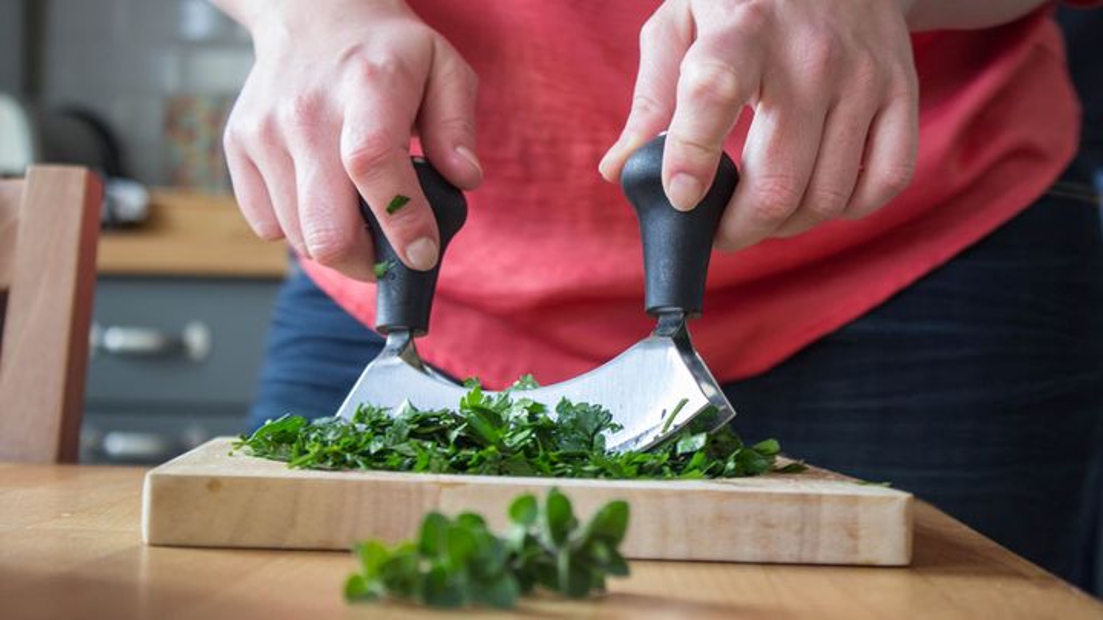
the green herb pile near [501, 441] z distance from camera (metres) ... 0.95
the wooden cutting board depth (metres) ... 0.90
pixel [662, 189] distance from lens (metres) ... 1.03
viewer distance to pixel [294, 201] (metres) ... 1.13
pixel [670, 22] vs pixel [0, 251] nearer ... pixel [670, 22]
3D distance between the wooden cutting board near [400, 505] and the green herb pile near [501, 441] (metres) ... 0.07
